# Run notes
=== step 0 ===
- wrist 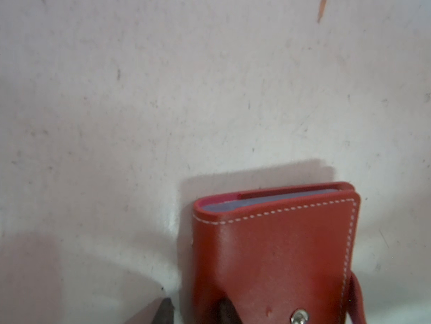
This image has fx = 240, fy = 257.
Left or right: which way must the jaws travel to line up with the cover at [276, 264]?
Right.
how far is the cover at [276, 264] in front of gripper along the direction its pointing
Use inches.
0.3in.
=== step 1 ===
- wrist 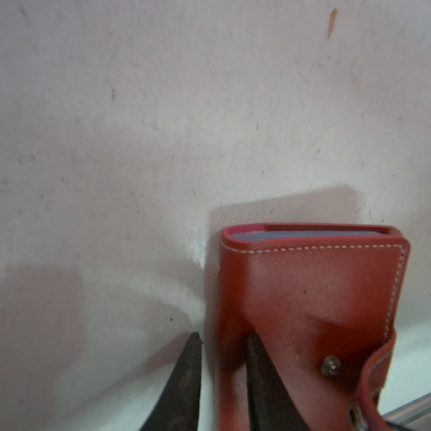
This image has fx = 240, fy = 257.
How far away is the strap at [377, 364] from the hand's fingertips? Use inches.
2.4in.
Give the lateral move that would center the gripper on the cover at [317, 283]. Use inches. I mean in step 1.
Right: 1.4in.
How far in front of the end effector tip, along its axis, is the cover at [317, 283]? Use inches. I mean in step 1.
0.3in.
